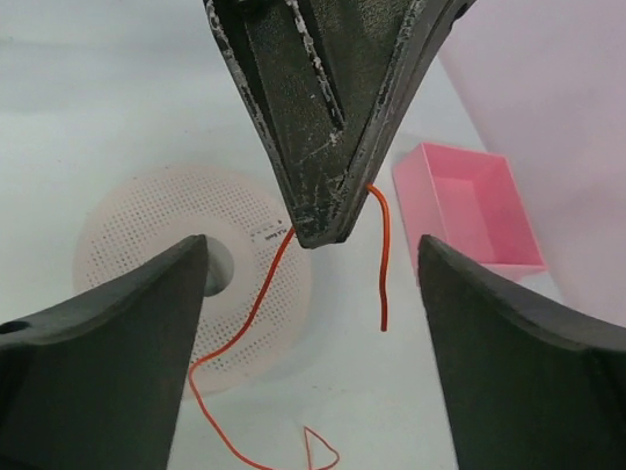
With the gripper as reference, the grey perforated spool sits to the left.
